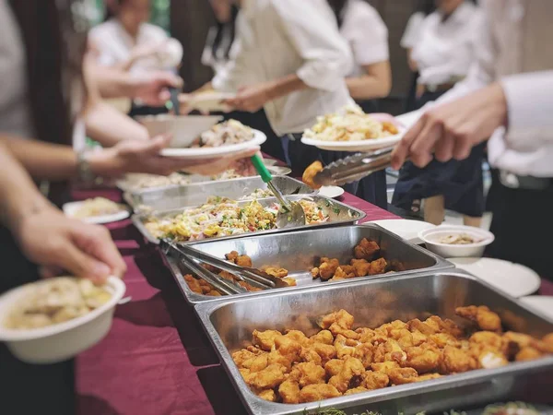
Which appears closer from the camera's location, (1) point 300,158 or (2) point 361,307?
(2) point 361,307

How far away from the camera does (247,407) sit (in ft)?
2.96

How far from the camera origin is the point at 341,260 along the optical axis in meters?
1.70

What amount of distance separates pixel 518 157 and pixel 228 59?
0.80 meters

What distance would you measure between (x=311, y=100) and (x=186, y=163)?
133 centimetres

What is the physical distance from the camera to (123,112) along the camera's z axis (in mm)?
837

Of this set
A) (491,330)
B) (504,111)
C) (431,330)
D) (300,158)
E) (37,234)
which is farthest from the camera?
(300,158)

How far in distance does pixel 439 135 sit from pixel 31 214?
2.14 ft

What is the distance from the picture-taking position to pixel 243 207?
157cm

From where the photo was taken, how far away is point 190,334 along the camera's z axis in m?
1.27

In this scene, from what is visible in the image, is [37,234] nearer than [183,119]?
Yes

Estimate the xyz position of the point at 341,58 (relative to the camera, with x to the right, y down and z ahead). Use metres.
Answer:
(0.24, -0.55, 1.99)

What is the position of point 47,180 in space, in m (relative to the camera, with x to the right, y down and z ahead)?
(-0.29, -0.03, 0.67)

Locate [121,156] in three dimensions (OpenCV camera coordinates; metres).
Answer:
(-0.22, -0.07, 0.75)

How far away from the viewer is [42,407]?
2.25 ft

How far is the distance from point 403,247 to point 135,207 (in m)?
0.79

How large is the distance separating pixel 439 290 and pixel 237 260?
0.58m

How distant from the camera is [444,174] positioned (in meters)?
1.58

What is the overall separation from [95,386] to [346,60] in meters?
1.55

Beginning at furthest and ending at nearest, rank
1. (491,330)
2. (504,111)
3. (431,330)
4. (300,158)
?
(300,158) → (431,330) → (491,330) → (504,111)

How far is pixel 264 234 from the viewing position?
5.40ft

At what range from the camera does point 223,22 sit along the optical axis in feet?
4.17

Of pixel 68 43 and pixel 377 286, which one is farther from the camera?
pixel 377 286
